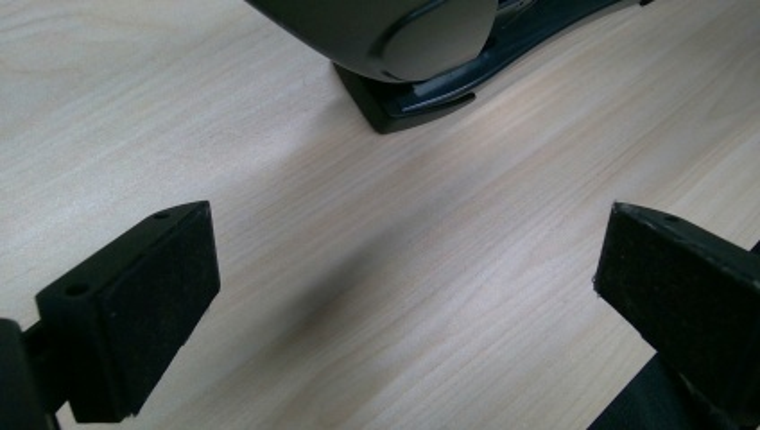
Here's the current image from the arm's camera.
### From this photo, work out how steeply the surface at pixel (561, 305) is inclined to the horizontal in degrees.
0

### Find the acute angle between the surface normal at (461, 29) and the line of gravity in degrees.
89

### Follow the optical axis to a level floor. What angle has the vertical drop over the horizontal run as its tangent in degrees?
72

